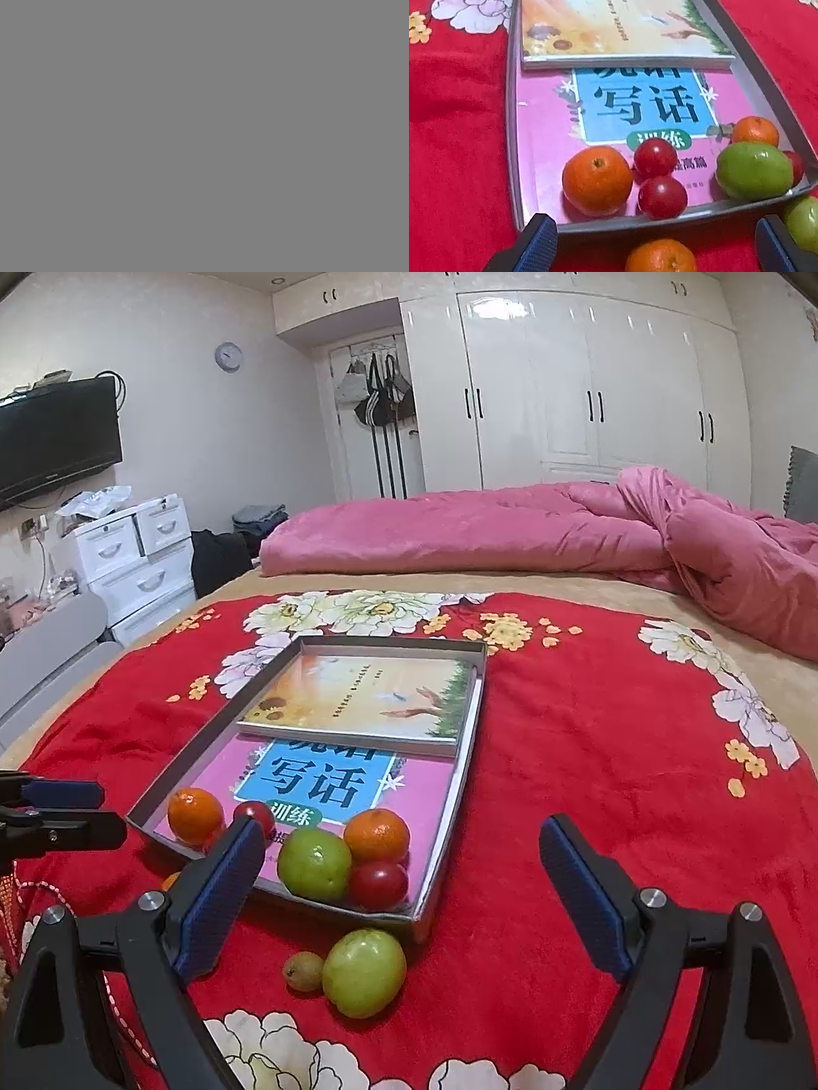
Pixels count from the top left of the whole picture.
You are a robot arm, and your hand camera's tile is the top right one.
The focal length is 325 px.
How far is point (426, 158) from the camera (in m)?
0.18
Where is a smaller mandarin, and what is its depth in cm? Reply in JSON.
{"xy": [753, 131], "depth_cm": 23.8}
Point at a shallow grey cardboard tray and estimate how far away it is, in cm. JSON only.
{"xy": [776, 94], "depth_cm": 28.1}
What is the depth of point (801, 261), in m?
0.09
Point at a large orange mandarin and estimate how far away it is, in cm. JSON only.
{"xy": [597, 179], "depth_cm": 16.7}
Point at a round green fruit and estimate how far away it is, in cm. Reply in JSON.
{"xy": [806, 222], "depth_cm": 20.8}
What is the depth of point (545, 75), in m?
0.24
